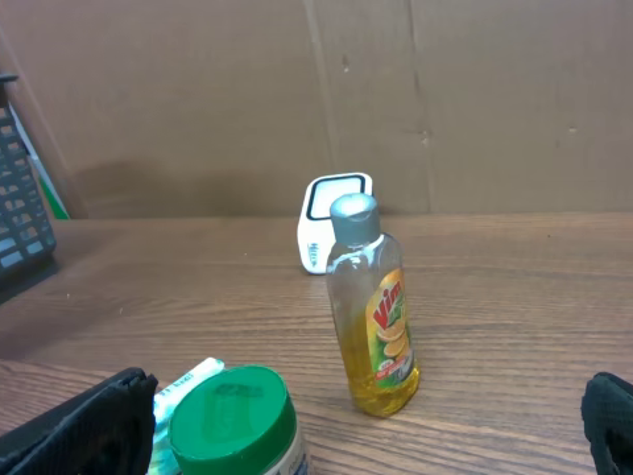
[INFO] tool tip to the lid at [232, 422]: 167mm
